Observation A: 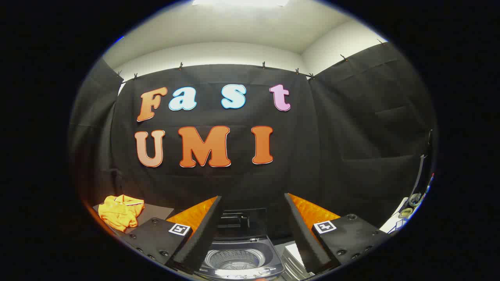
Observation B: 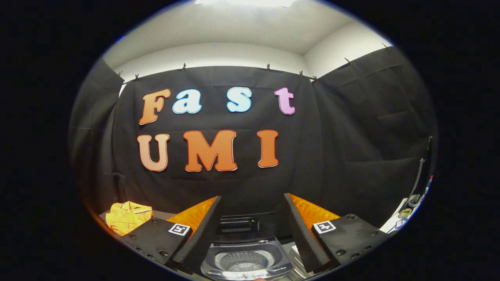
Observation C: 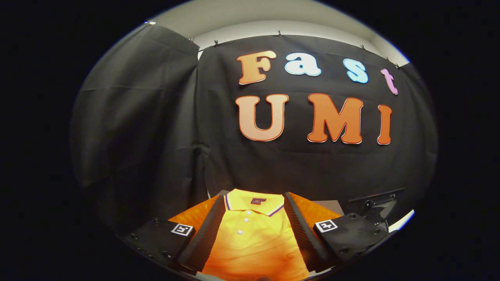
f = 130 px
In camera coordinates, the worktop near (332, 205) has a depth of 32.0 cm.
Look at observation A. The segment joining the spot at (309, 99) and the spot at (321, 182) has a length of 92.1 cm.
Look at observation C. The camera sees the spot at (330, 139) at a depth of 65.4 cm.
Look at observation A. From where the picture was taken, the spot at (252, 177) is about 88.8 cm away.
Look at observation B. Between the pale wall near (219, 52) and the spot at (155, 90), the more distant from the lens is the pale wall near (219, 52).
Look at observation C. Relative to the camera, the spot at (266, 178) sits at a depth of 82.8 cm.
